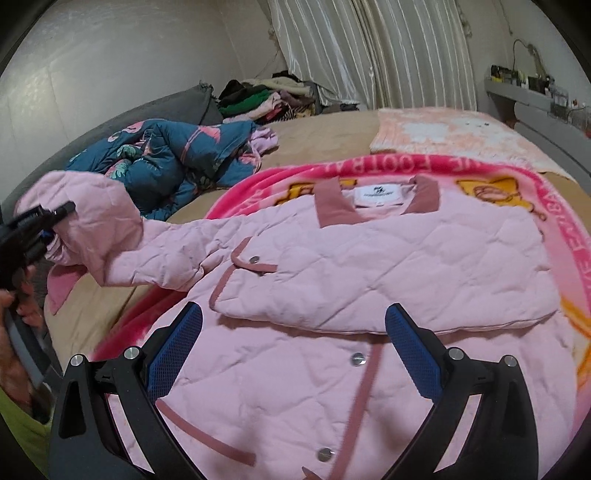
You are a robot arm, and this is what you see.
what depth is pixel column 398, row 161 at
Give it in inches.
The depth is 18.7 inches.
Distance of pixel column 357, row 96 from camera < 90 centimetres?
No
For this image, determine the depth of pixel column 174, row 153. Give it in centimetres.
68.0 centimetres or so.
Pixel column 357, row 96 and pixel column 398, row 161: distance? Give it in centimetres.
They're about 219.0 centimetres apart.
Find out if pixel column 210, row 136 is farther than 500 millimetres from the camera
Yes
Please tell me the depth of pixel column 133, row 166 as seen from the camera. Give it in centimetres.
Pixel column 133, row 166 sits about 64.7 centimetres away.
